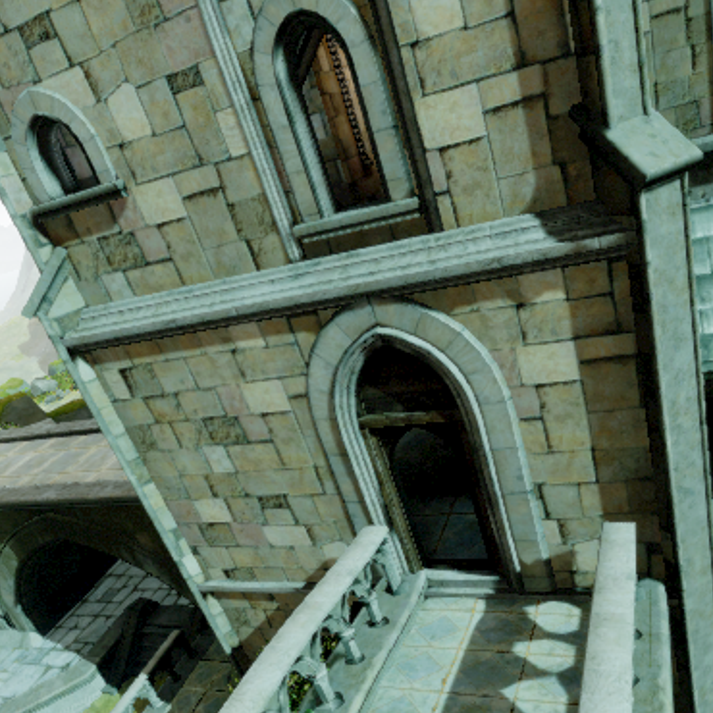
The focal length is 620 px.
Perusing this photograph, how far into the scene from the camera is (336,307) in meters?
7.14

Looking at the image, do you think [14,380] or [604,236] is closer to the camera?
[604,236]

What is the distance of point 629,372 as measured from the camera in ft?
20.2

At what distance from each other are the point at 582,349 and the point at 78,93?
6269 mm

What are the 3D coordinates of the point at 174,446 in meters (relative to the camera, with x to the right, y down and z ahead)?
(-2.61, 1.35, 9.18)

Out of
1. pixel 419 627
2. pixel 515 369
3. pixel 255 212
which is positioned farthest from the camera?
pixel 419 627

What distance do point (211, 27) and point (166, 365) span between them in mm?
4060

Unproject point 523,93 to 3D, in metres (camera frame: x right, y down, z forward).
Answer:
(1.54, -2.37, 5.69)

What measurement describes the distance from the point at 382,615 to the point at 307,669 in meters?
1.87

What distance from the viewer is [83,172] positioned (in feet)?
29.9

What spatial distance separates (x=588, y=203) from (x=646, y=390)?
1.99 m

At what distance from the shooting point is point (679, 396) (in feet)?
19.7

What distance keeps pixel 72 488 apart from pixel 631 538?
43.7ft

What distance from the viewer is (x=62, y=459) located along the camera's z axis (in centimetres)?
1798

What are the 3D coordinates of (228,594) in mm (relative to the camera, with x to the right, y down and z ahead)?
(-2120, 4047, 10341)

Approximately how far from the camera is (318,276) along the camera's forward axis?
7152mm

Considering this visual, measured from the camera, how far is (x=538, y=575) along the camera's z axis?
763 cm

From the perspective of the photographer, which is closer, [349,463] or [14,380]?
[349,463]

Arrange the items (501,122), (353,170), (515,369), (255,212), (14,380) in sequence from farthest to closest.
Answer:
(14,380), (353,170), (255,212), (515,369), (501,122)

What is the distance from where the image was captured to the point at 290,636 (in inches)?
239

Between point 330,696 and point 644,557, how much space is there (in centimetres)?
401

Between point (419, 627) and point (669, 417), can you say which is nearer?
point (669, 417)

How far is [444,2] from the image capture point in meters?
5.65
